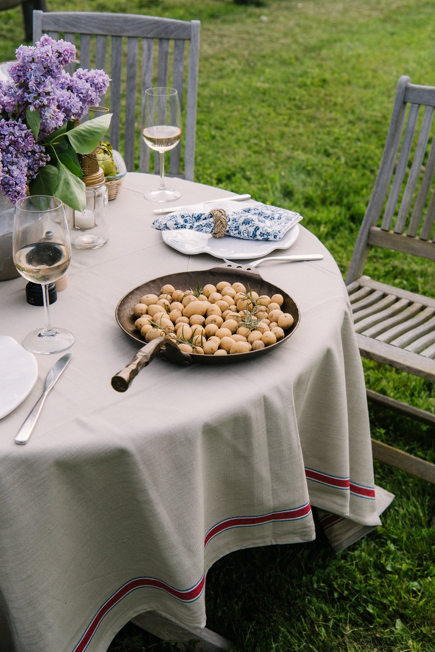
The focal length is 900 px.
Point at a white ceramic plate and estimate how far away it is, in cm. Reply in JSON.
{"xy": [226, 244], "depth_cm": 152.8}
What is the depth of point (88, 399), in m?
1.182
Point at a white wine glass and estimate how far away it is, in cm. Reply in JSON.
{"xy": [42, 261], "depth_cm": 121.5}
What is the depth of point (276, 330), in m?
1.258
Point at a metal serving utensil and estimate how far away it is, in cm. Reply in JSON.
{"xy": [279, 257], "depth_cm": 148.9}
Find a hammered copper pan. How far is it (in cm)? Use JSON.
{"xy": [185, 284], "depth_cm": 139.0}
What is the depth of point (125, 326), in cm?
128.0
